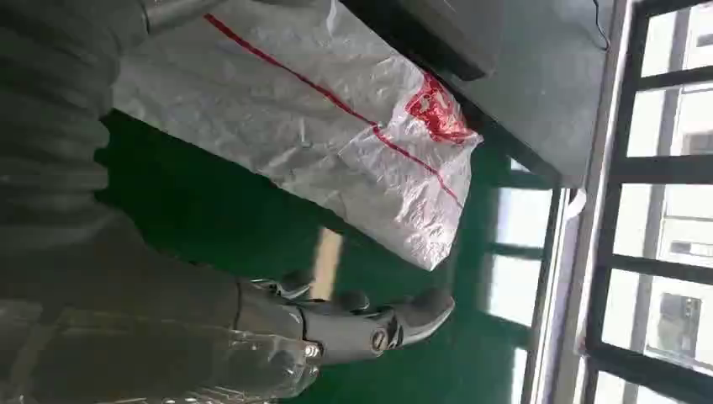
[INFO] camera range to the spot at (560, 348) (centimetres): 200.7
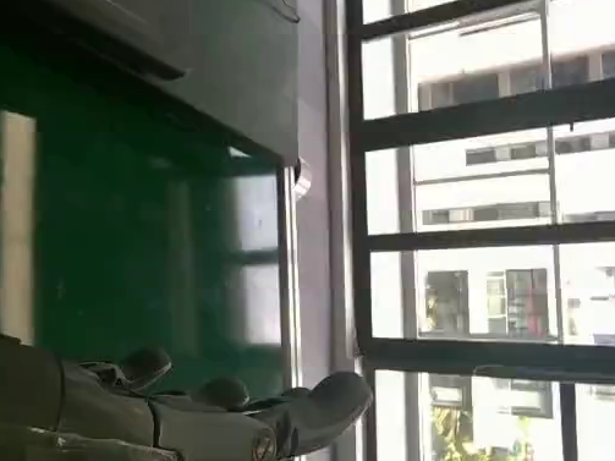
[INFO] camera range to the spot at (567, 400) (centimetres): 238.5
